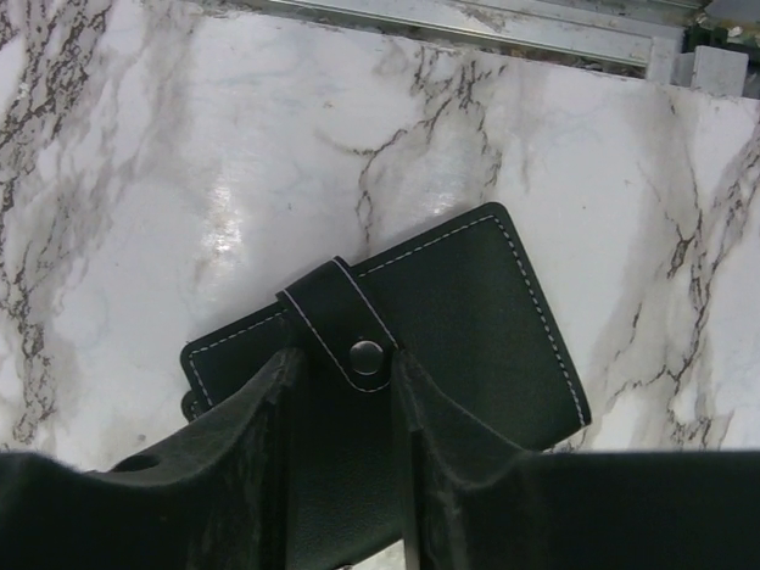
Tell me the distance from the viewpoint to the shiny round snap at pixel (365, 352). Measure in centimetres. No need to be exact. -> It's about 15 cm away.
